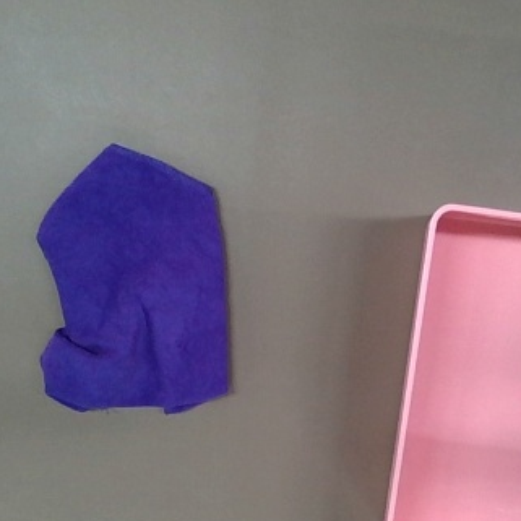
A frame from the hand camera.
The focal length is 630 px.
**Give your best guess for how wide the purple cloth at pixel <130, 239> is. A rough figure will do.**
The estimated width of the purple cloth at pixel <130, 239> is 144 millimetres.

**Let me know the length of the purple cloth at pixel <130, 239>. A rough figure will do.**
The overall length of the purple cloth at pixel <130, 239> works out to 220 millimetres.

